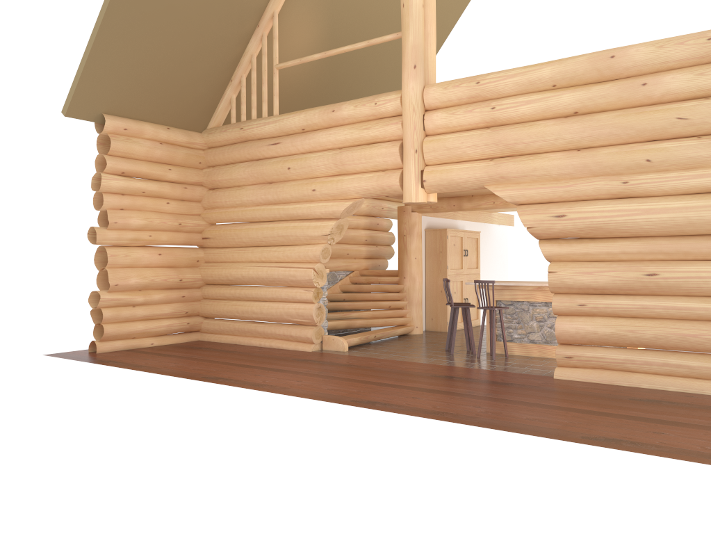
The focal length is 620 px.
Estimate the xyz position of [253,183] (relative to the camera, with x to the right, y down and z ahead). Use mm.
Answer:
(-2048, -1665, 12354)

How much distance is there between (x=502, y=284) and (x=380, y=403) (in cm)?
445

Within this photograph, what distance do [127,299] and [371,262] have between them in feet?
18.9

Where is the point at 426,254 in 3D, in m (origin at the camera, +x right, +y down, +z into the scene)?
(1.68, -0.29, 14.63)

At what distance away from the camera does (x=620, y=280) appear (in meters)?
8.12

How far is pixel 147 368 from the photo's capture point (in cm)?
956

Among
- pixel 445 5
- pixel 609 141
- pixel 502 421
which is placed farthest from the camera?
pixel 445 5

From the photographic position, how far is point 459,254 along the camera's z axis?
14.9 metres

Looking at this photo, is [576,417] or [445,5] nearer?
[576,417]

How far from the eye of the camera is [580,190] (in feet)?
27.8

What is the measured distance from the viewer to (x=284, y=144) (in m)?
11.7

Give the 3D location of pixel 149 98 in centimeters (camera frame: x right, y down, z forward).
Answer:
(-392, -320, 1170)

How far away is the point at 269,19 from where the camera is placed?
477 inches

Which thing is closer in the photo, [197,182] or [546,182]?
[546,182]

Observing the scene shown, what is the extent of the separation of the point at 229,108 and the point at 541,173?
7.01 metres

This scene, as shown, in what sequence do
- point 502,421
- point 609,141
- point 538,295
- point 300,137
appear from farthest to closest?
point 300,137
point 538,295
point 609,141
point 502,421

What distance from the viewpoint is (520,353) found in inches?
422

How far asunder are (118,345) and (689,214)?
31.7 feet

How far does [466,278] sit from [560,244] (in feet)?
21.0

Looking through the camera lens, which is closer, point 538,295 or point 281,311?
point 538,295

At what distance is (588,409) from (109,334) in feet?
27.7

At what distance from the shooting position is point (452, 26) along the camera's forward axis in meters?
16.3

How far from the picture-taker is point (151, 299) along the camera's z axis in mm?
12091
